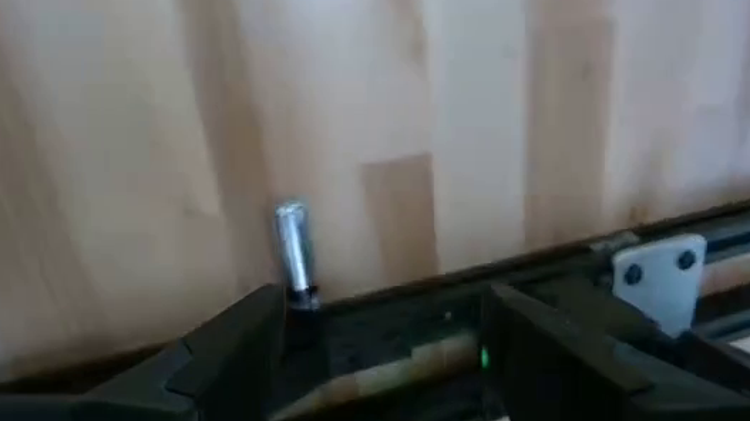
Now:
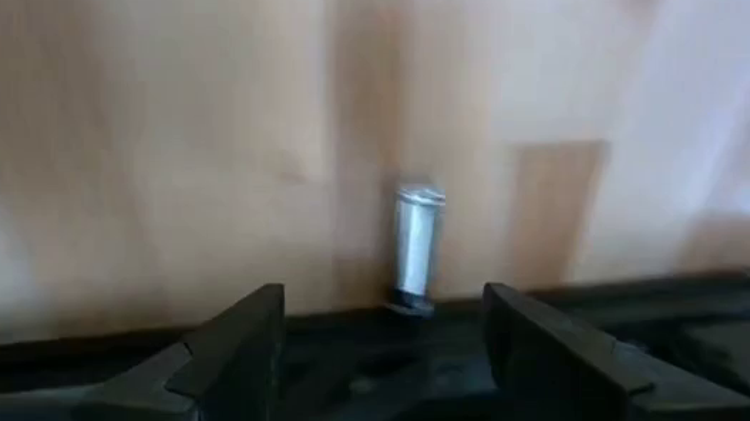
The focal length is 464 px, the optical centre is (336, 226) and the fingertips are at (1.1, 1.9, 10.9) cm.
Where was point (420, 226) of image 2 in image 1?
[297, 235]
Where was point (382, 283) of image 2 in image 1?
[282, 290]
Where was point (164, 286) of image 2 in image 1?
[104, 321]
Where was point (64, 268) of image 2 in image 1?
[22, 317]
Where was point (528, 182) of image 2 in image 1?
[378, 190]
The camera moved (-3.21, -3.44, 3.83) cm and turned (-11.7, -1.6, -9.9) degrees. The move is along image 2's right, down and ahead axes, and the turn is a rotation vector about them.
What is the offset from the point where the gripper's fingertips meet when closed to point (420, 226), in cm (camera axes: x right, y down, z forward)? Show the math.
Same point in image 1: (297, 235)
Lens distortion: small
Corrected for the turn = (297, 235) rotated by (11.7, 1.6, 9.9) degrees = (317, 134)
Parallax in x = 317 - 420 = -103 px
Pixels from centre = 317 - 336 = -19 px
Depth = (focal length · move right - pixels from centre · move ahead) / parallax = (464 · (-3.21) - (-19) · 3.83) / (-103) = (-1489.44 - (-72.77)) / (-103) = -1416.67 / (-103) = 13.8 cm
Right of the camera = (x - centre x) · depth / focal length = (420 - 336) · 13.8 / 464 = 2.5 cm
Down from the camera = (y - centre y) · depth / focal length = (226 - 226) · 13.8 / 464 = 0.0 cm
Offset = (right, down, depth) - fingertips = (2.5, 0.0, 13.8) - (1.1, 1.9, 10.9) = (1.4, -1.9, 2.9) cm
If I closed now, would that point be between the fingertips? no
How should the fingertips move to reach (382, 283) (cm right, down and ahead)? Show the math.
Same point in image 1: (282, 290)
Lens distortion: small
Corrected for the turn = (282, 290) rotated by (11.7, 1.6, 9.9) degrees = (293, 186)
Parallax in y = 186 - 283 = -97 px
Pixels from centre = 186 - 226 = -40 px
Depth = (focal length · move down - pixels from centre · move ahead) / parallax = (464 · (-3.44) - (-40) · 3.83) / (-97) = (-1596.16 - (-153.2)) / (-97) = -1442.96 / (-97) = 14.9 cm
Right of the camera = (x - centre x) · depth / focal length = (382 - 336) · 14.9 / 464 = 1.5 cm
Down from the camera = (y - centre y) · depth / focal length = (283 - 226) · 14.9 / 464 = 1.8 cm
Offset = (right, down, depth) - fingertips = (1.5, 1.8, 14.9) - (1.1, 1.9, 10.9) = (0.4, -0.1, 4.0) cm
If I closed now, would that point be between the fingertips? no
